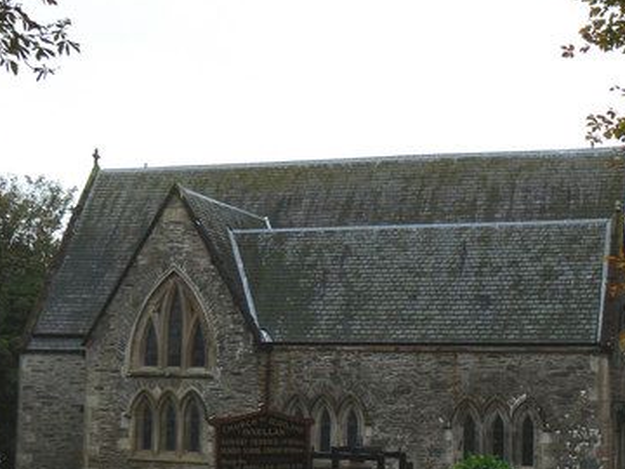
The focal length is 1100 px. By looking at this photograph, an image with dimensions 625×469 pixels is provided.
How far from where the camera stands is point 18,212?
4832cm

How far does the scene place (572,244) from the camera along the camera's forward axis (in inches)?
1144

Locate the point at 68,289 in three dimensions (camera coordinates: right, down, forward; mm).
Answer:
(-8008, 1812, 36456)

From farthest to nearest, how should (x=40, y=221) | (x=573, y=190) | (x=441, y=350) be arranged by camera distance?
(x=40, y=221) > (x=573, y=190) > (x=441, y=350)

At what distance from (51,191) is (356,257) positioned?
23.9 m

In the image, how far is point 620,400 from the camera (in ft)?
96.2

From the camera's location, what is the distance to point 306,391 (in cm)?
2961

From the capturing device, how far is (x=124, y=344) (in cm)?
3142

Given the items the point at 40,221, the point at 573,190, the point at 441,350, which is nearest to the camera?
the point at 441,350

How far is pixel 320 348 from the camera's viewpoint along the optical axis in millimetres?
29500

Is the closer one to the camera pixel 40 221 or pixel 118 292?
pixel 118 292

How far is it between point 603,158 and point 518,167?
2.69 metres

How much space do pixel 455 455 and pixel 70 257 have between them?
1592cm

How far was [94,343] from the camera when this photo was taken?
31811 millimetres

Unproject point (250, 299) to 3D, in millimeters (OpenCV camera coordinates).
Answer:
(-1744, 1853, 31176)

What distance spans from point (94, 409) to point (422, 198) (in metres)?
12.1

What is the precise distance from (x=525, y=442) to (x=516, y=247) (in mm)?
5367

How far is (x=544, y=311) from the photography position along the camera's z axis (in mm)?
27899

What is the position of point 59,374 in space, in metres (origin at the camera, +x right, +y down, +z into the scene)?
(-8.02, 4.46, 35.15)

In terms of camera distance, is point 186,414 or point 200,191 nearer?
point 186,414

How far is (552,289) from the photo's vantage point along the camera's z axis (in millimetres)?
28331

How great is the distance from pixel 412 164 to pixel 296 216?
4285mm
